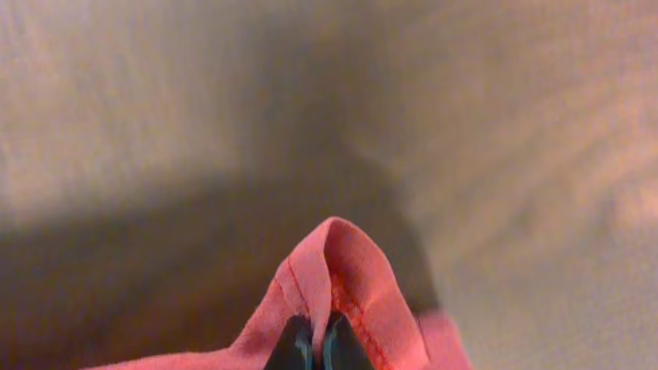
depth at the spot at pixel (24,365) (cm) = 17
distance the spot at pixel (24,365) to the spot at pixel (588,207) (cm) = 24
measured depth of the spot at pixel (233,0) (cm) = 19
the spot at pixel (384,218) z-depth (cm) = 19
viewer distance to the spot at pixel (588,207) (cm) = 19
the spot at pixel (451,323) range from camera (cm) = 18
